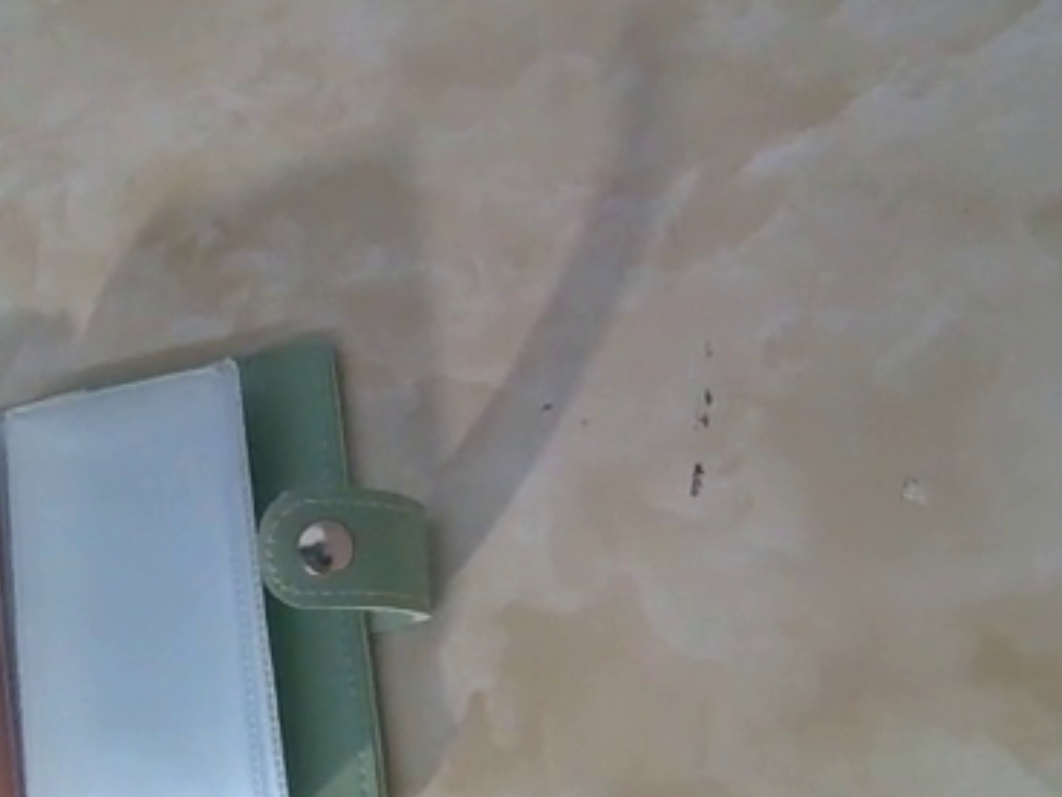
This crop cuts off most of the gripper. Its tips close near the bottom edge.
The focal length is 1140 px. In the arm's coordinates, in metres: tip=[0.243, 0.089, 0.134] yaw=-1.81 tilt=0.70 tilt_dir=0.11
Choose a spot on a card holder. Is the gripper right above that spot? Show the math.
Card holder: pixel (160, 480)
Going straight down, the gripper lands at: (733, 669)
Gap right in the picture ≈ -0.115 m
Gap up in the picture ≈ 0.038 m
Picture right, in the arm's axes = (cos(yaw), sin(yaw)) = (cos(-1.81), sin(-1.81)) = (-0.237, -0.972)
Picture up, in the arm's axes = (-sin(yaw), cos(yaw)) = (0.972, -0.237)
Move = gap right × picture right + gap up × picture up = -0.115 × (-0.237, -0.972) + 0.038 × (0.972, -0.237) = (0.064, 0.103) m
Goal = tip + move = (0.243, 0.089) + (0.064, 0.103) = (0.307, 0.192) m
Distance to move = √(0.064² + 0.103²) = 0.121 m
Lined up (within 0.02 m)? 0.121 ≥ 0.02, so no
